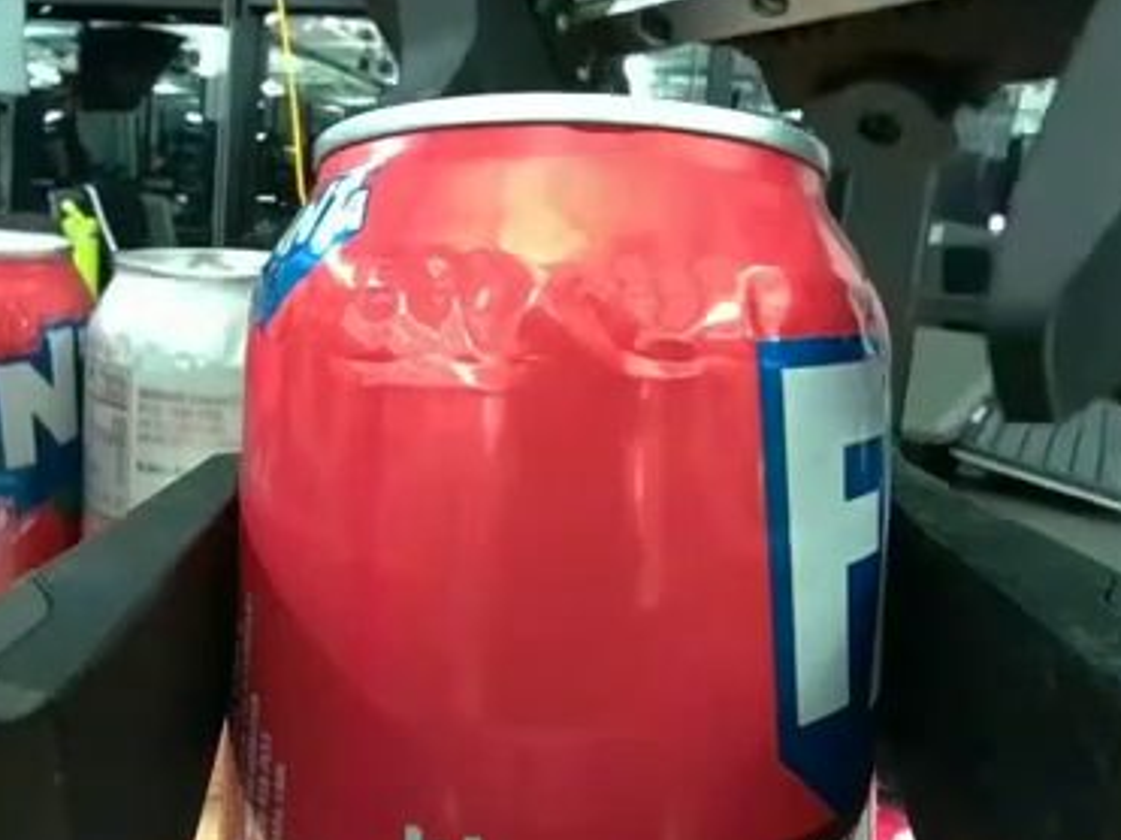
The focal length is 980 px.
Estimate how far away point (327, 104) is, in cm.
339.3
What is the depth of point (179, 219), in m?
3.27
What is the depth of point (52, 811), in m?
0.06
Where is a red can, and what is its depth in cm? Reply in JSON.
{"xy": [569, 433], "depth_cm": 7.3}
